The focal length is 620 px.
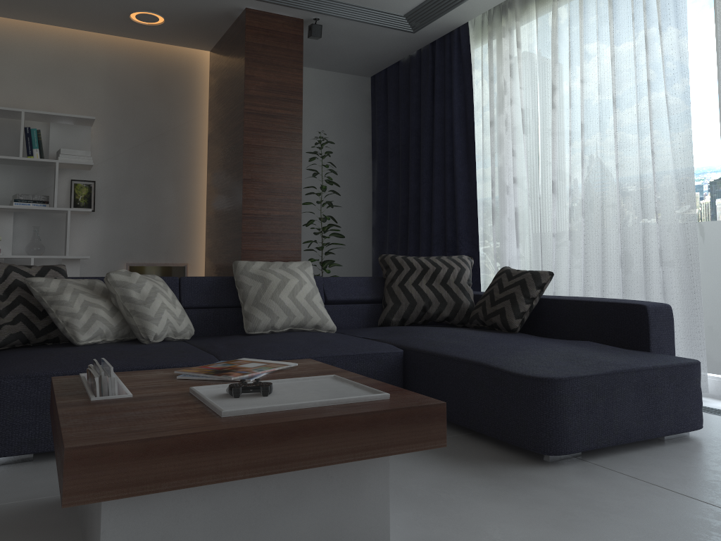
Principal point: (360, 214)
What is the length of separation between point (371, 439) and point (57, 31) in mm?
4839

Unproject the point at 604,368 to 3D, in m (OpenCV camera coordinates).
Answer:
(0.88, 0.55, 2.24)

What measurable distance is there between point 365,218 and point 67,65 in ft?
9.51

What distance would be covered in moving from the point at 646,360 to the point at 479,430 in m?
0.70

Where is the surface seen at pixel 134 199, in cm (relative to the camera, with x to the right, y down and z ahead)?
(-189, -13, 519)

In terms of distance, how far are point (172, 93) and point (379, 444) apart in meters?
4.65

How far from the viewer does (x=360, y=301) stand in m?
3.71

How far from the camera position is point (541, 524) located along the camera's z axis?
62.5 inches

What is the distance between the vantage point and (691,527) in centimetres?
157

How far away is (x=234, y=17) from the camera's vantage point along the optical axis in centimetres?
474

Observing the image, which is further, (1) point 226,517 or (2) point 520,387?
(2) point 520,387

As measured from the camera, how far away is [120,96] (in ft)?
17.1

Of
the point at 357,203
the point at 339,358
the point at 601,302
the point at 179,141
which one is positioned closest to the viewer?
the point at 339,358

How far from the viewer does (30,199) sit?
4613 millimetres

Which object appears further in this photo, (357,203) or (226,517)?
(357,203)

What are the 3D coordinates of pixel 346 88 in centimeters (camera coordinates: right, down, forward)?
(-14, -123, 607)

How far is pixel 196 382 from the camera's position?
170 cm

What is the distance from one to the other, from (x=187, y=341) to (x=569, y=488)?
6.18ft

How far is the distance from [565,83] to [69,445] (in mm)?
3705

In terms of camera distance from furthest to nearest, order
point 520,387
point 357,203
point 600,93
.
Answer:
point 357,203 > point 600,93 > point 520,387

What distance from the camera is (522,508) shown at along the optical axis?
5.54 ft

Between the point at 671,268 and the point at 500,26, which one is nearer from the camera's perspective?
the point at 671,268

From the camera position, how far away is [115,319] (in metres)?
2.78
